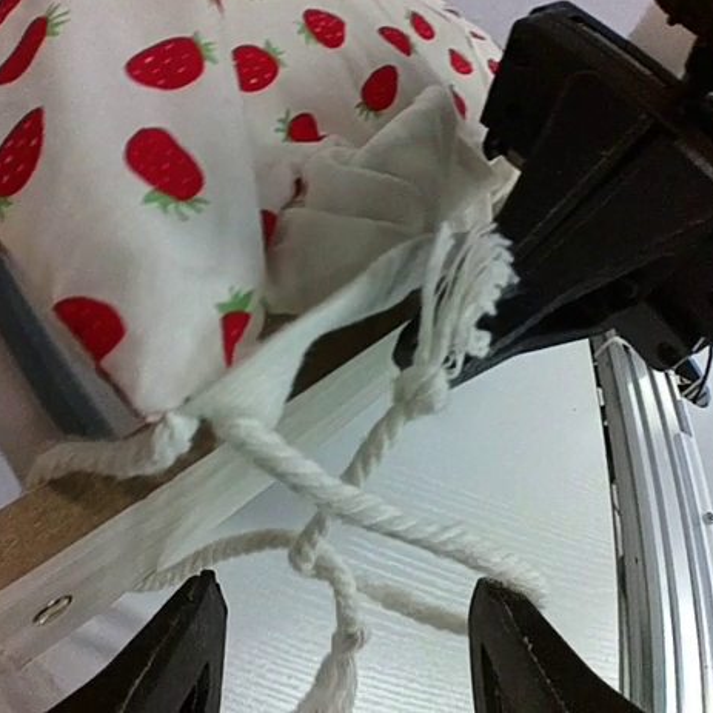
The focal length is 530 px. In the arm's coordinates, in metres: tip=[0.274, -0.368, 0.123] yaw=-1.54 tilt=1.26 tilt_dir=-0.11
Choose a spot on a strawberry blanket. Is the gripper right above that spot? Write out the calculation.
Strawberry blanket: pixel (128, 128)
Spot straight below the gripper: (230, 672)
Error right in the picture ≈ -0.063 m
Error up in the picture ≈ 0.055 m
Picture right, in the arm's axes = (cos(yaw), sin(yaw)) = (cos(-1.54), sin(-1.54)) = (0.031, -1.000)
Picture up, in the arm's axes = (-sin(yaw), cos(yaw)) = (1.000, 0.031)
Move = error right × picture right + error up × picture up = -0.063 × (0.031, -1.000) + 0.055 × (1.000, 0.031) = (0.053, 0.065) m
New position = tip + move = (0.274, -0.368) + (0.053, 0.065) = (0.327, -0.303) m
Length of the move = √(0.053² + 0.065²) = 0.084 m
Lined up (within 0.02 m)? 0.084 ≥ 0.02, so no
